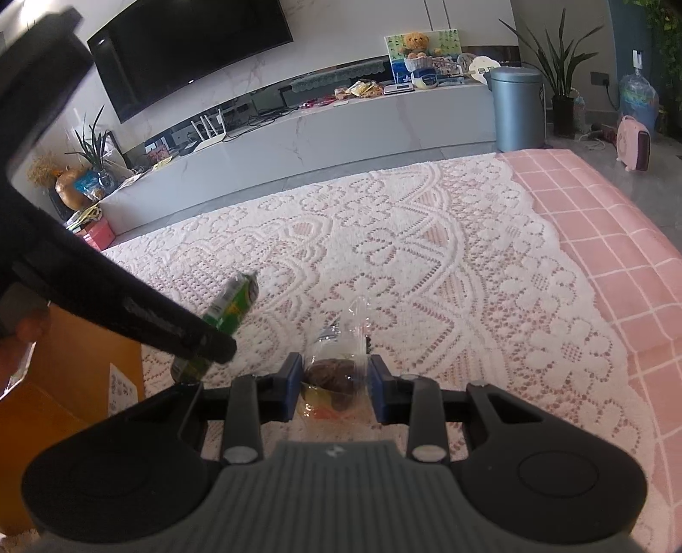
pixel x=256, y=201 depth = 0.44 metres.
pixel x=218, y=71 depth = 1.40 metres.
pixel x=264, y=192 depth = 1.51 metres.
